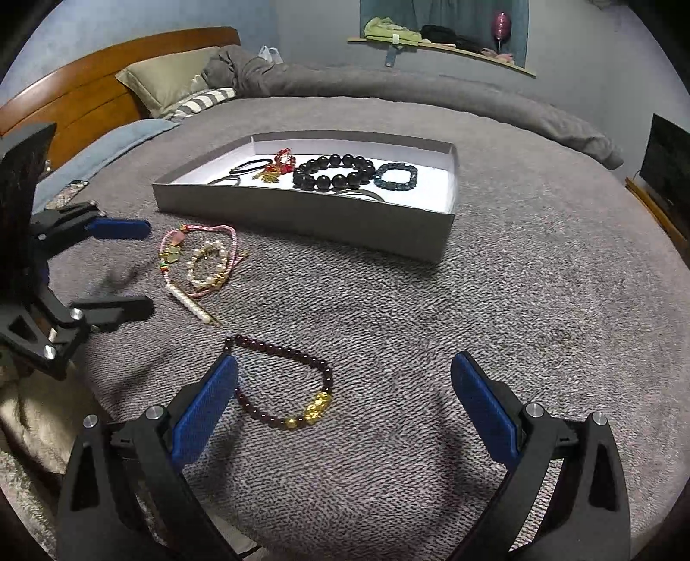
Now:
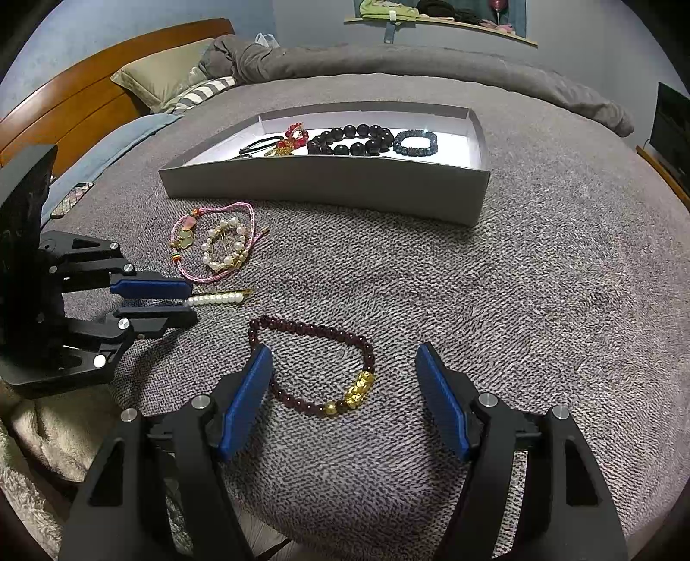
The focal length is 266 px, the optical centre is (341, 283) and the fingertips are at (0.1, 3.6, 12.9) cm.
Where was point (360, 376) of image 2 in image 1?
[319, 396]
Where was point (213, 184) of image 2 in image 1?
[201, 205]
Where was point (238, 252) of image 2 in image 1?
[219, 273]
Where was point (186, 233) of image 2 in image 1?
[173, 248]
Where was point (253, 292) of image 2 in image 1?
[230, 312]
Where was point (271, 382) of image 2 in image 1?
[238, 395]
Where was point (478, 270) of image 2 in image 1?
[437, 306]
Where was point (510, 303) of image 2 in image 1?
[466, 337]
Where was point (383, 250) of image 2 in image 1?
[350, 282]
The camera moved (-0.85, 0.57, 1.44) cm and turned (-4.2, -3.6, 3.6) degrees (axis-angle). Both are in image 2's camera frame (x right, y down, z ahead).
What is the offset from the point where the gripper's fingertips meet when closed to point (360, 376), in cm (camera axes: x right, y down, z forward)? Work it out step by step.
In image 1: (319, 396)
Lens distortion: too large to triangulate
Estimated depth ≈ 11.6 cm
Right of the camera ≈ 0.9 cm
Down from the camera ≈ 4.3 cm
Offset = (right, down, depth) - fingertips = (0.9, 4.3, 11.6) - (0.1, 3.6, 12.9) = (0.8, 0.7, -1.3) cm
Would the fingertips close on that exact spot? yes
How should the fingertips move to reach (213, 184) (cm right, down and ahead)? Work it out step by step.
In image 1: (201, 205)
Lens distortion: too large to triangulate
Estimated depth ≈ 19.0 cm
Right of the camera ≈ -10.6 cm
Down from the camera ≈ -8.1 cm
Offset = (right, down, depth) - fingertips = (-10.6, -8.1, 19.0) - (0.1, 3.6, 12.9) = (-10.7, -11.7, 6.1) cm
Would the fingertips close on that exact spot? no
